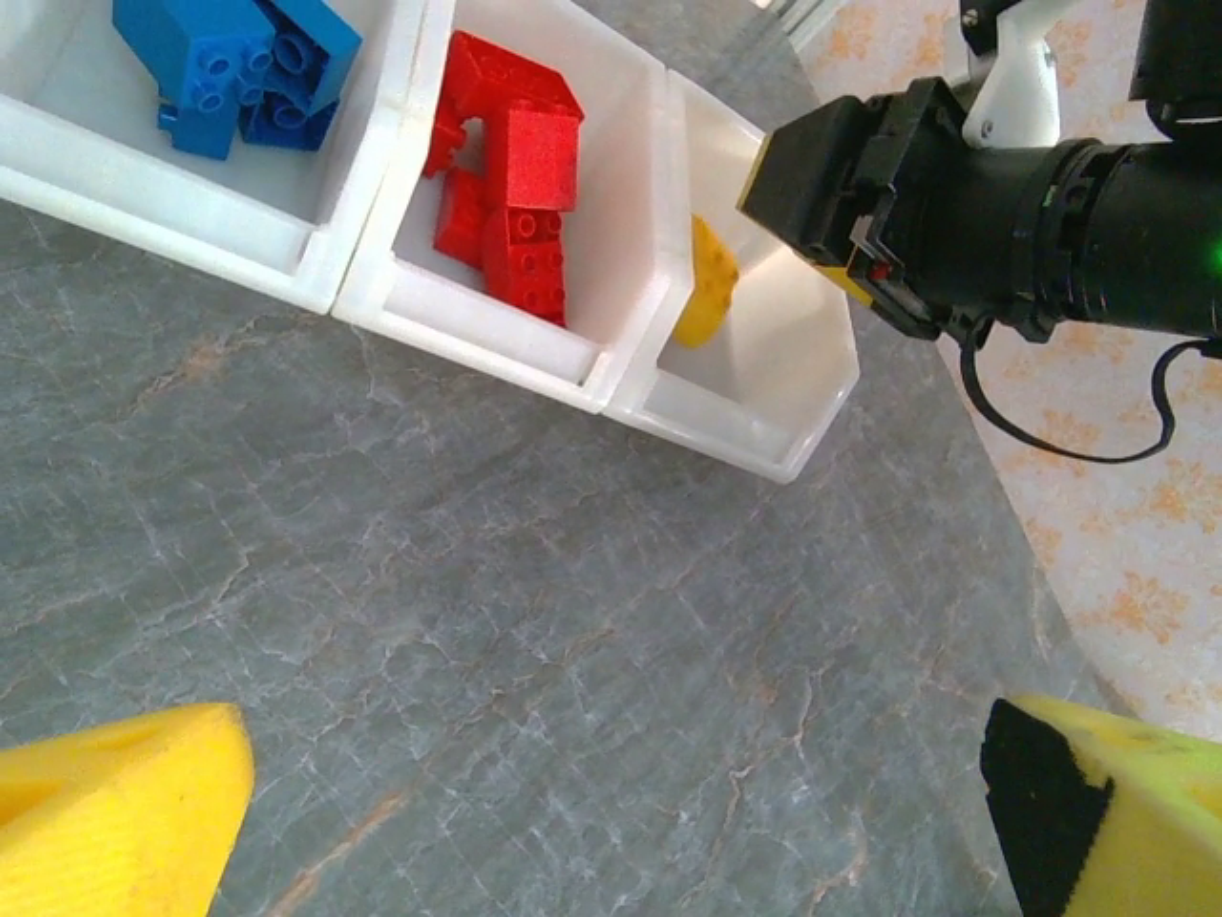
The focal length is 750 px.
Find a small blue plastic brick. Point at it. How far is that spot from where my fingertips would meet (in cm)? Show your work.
Where the fingertips would meet: pixel (611, 738), depth ≈ 9.4 cm
Small blue plastic brick: pixel (205, 48), depth ≈ 24.4 cm
Forward = object depth - fingertip depth = 24.4 - 9.4 = 15.0 cm
Right of the fingertips ≈ -13.1 cm
Down from the fingertips ≈ -17.0 cm
Straight-line distance = sqrt(forward^2 + right^2 + down^2) = sqrt(15.0^2 + (-13.1)^2 + (-17.0)^2) = 26.2 cm
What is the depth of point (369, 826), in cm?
24.2
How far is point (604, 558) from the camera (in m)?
0.339
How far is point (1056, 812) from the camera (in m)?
0.076
